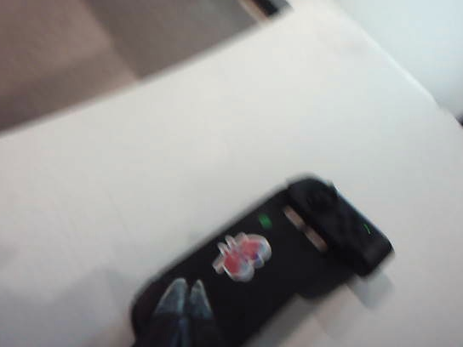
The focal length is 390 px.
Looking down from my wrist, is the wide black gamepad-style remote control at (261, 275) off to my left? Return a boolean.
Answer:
false
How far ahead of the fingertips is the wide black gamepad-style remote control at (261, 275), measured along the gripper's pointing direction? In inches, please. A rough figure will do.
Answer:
6
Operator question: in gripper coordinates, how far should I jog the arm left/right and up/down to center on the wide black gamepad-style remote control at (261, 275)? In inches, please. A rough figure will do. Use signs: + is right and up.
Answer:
[1, -6]
